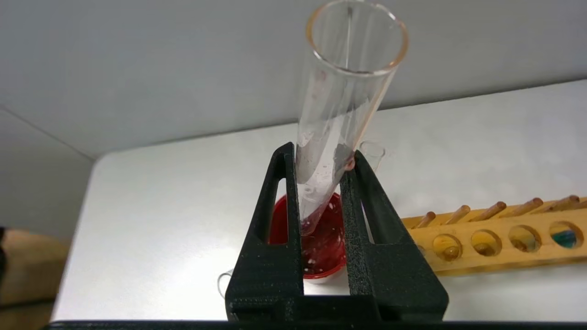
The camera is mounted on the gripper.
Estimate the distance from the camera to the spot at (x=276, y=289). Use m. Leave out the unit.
0.071
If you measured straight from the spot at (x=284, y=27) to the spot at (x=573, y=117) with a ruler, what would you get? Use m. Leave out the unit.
0.367
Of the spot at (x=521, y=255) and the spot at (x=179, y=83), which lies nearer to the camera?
spot at (x=521, y=255)
